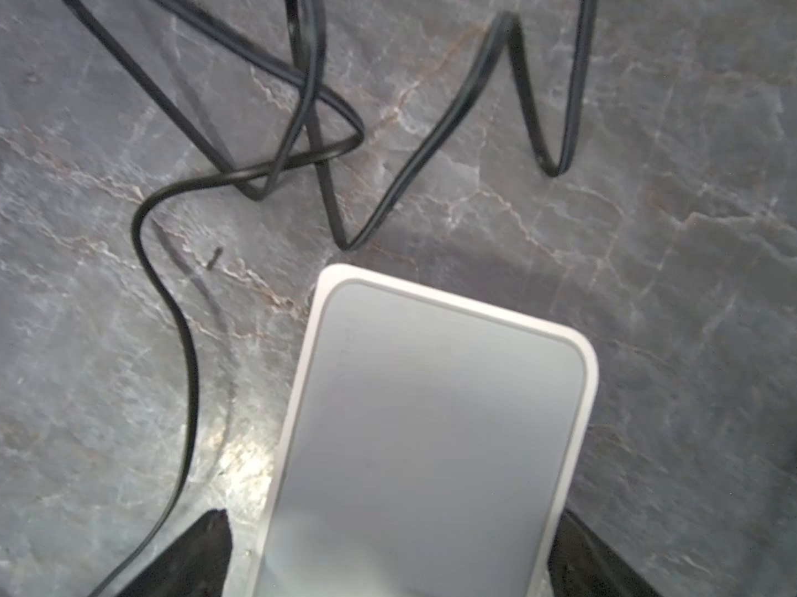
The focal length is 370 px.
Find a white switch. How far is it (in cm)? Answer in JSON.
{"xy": [425, 458], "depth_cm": 9.0}
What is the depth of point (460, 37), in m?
0.107
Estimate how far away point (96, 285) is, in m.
0.117
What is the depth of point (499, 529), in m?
0.089
